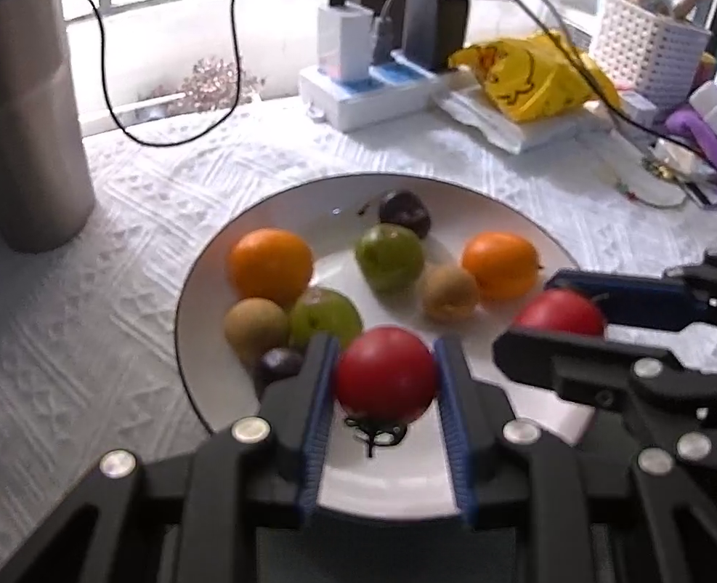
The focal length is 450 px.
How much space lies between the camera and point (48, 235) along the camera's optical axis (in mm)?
213

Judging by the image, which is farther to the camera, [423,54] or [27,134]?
[423,54]

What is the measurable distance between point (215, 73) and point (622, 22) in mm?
1456

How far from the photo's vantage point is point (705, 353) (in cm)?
19.4

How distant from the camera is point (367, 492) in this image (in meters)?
0.134

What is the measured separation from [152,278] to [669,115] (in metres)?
0.465

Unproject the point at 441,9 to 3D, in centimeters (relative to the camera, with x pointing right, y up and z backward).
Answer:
(6.3, 21.8, -29.1)

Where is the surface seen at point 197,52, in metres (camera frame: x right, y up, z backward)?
(-0.637, 0.899, -1.456)

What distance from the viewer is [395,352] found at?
0.350ft

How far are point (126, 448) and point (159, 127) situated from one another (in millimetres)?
252

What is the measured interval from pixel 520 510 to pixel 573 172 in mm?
290

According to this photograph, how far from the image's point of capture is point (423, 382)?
0.106m

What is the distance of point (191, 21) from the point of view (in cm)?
137.8

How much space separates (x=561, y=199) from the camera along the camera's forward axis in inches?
10.74

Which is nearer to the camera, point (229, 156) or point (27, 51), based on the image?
point (27, 51)

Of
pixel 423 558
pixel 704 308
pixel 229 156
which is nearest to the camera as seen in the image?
pixel 704 308

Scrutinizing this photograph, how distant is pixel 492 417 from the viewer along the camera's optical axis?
0.290 ft

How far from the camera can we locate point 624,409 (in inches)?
3.63

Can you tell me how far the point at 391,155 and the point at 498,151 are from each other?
0.082 meters

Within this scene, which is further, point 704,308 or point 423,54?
point 423,54

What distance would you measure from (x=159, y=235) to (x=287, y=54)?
162.7 cm

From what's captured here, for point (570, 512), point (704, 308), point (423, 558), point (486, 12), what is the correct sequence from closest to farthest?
point (570, 512) → point (704, 308) → point (423, 558) → point (486, 12)

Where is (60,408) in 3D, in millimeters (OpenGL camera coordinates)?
(-133, -56, -162)
